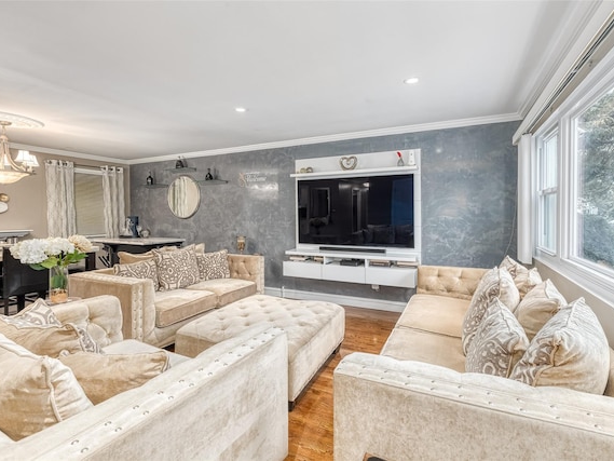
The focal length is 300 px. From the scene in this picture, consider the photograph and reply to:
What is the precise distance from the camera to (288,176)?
4529mm

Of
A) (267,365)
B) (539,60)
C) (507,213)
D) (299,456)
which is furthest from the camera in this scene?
(507,213)

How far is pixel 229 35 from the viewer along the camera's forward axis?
6.16 ft

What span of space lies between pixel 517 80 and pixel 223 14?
2282 millimetres

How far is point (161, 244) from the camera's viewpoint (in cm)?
526

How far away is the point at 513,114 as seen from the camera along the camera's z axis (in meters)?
3.18

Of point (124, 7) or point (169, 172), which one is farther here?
point (169, 172)

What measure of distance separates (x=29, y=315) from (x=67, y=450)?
1090 mm

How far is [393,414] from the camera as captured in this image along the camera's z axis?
3.02ft

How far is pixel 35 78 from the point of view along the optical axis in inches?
97.5

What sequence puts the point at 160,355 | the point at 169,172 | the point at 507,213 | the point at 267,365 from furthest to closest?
the point at 169,172 > the point at 507,213 > the point at 267,365 > the point at 160,355

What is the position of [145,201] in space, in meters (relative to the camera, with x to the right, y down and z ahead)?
(-3.12, -0.56, 6.03)

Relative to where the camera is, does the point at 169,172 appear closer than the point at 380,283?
No

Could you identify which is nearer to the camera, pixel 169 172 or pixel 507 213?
pixel 507 213

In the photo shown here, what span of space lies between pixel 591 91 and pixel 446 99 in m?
1.25

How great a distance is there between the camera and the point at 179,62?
220 centimetres

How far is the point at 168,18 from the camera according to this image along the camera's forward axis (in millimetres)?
1729

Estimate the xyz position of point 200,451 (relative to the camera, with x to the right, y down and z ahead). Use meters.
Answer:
(-0.33, 0.68, 0.96)

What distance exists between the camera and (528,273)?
2017mm

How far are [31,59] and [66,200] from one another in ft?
12.2

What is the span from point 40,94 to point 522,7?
3713 millimetres

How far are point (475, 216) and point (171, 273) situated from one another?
341cm

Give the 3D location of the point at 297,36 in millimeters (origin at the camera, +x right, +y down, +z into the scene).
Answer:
(-57, -1192, 1874)
